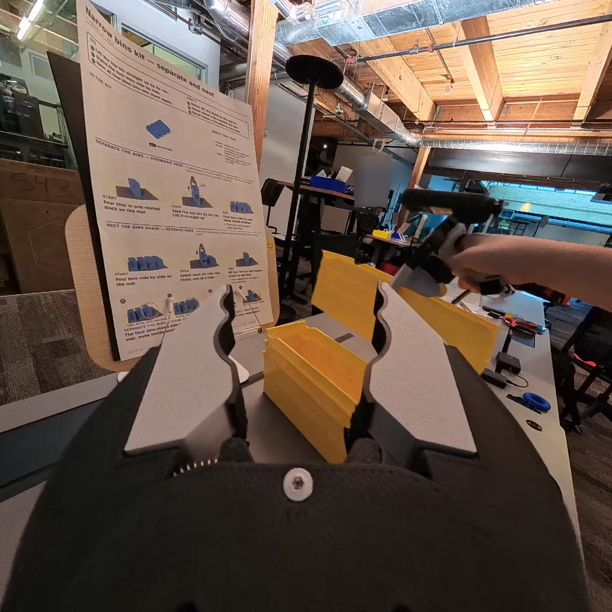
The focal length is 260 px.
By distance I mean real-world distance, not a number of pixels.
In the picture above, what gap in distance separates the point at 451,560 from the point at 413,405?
1.25 inches

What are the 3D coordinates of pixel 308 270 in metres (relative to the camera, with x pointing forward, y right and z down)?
(4.096, 0.033, -0.572)

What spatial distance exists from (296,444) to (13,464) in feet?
1.28

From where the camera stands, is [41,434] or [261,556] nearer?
[261,556]

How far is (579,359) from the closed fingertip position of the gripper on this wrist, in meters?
2.62

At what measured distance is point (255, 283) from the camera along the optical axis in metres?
0.53

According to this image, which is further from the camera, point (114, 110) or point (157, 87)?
point (157, 87)

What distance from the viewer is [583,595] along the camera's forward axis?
0.04 metres

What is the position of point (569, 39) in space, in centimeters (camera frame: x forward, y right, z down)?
(305.8, 313.8, -317.6)

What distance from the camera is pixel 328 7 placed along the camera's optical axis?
85.50 inches

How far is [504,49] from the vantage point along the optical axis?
11.380 feet

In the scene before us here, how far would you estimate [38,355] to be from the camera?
57.72 inches

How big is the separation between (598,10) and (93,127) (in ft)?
15.06

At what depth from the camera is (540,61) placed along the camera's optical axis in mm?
3550

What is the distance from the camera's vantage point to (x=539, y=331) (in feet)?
4.73

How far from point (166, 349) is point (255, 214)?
0.48 metres

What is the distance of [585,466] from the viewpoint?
5.001 feet

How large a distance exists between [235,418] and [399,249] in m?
5.28

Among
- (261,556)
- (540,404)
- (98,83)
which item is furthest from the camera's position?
(540,404)

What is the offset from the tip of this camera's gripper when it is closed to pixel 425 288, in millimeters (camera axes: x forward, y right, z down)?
(200, 165, -9)

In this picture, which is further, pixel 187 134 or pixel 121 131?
pixel 187 134

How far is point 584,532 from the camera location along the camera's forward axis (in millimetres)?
1173

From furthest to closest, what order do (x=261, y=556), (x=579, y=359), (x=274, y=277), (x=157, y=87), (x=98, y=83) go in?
(x=579, y=359), (x=274, y=277), (x=157, y=87), (x=98, y=83), (x=261, y=556)

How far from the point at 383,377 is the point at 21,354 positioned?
214.6cm

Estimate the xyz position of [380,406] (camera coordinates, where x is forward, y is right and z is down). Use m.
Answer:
(0.069, 0.020, 0.027)

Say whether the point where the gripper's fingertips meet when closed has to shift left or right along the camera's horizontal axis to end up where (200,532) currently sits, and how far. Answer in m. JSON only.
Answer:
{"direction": "left", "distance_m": 0.018}

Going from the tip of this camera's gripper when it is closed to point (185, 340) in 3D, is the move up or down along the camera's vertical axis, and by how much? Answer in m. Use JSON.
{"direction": "down", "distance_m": 0.027}
